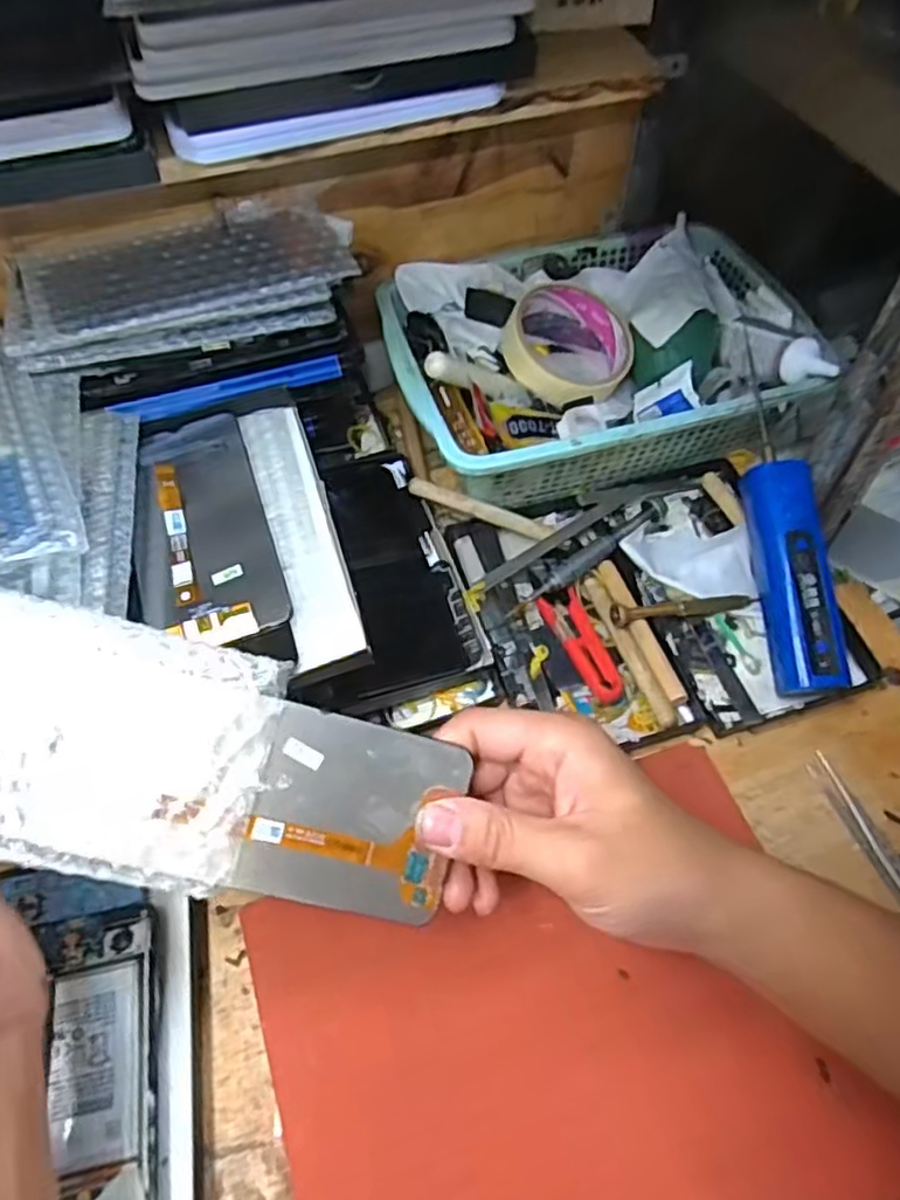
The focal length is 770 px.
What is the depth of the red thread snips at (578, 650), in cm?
44.8
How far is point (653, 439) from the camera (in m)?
0.494
